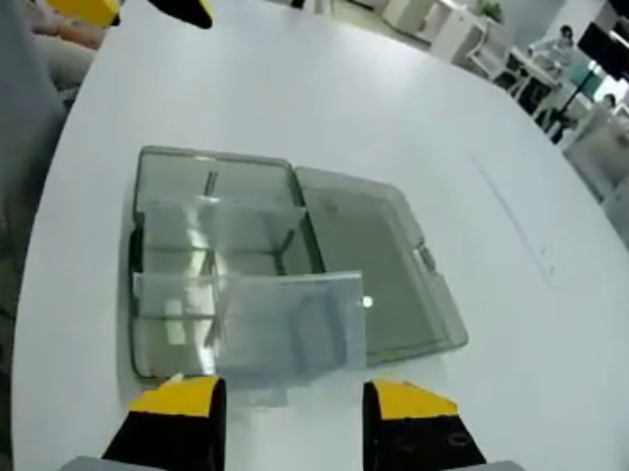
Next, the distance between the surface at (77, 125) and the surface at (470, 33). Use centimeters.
381.3 cm
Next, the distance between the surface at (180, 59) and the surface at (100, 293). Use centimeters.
34.1 cm
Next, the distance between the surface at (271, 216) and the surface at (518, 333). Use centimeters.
29.0 cm
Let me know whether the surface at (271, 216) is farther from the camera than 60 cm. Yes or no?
no
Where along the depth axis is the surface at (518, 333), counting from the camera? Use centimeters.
33.5 cm
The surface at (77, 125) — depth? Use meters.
0.278 m
